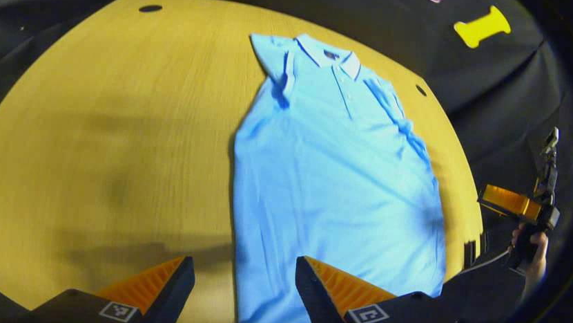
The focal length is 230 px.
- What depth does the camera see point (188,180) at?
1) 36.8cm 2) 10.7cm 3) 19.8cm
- 3) 19.8cm
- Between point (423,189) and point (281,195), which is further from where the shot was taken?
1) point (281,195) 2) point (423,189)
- 2) point (423,189)
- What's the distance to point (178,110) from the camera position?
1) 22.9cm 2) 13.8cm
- 1) 22.9cm
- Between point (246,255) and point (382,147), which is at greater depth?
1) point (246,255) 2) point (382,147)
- 2) point (382,147)
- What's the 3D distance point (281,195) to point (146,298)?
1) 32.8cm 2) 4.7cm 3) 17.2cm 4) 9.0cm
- 3) 17.2cm
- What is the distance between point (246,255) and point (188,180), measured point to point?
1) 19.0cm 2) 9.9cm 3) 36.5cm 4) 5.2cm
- 2) 9.9cm
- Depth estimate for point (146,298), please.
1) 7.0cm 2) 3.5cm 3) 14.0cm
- 1) 7.0cm
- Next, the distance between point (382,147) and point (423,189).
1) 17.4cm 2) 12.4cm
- 2) 12.4cm
